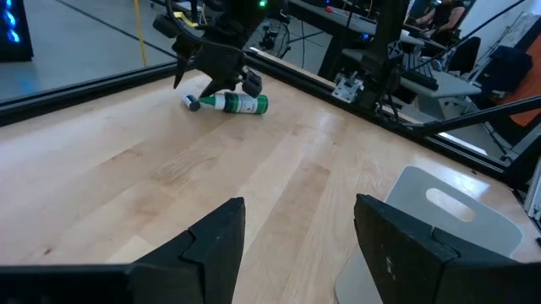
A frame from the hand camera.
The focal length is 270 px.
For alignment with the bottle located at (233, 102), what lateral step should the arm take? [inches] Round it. left 3 inches
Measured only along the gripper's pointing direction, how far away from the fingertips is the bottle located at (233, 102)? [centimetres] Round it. approx. 37 centimetres
